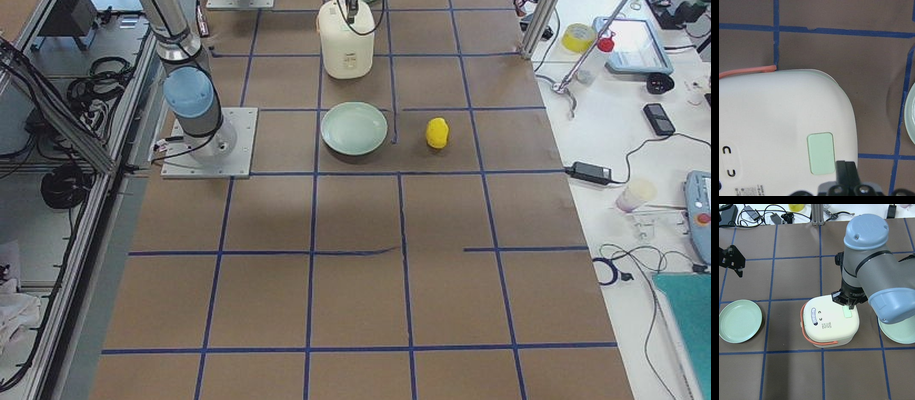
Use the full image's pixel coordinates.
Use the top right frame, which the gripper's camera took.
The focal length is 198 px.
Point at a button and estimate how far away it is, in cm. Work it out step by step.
Location: (821, 153)
Edge pixels: (808, 154), (834, 152)
Apparent size = √((834 - 808)² + (154 - 152)²) = 26 px
Actual size ≈ 2.6 cm
Distance from the camera = focal length · actual size / apparent size = 198 · 2.6 / 26 = 19.8 cm
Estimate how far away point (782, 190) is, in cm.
20.3
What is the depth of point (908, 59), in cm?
36.9
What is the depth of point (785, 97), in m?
0.192
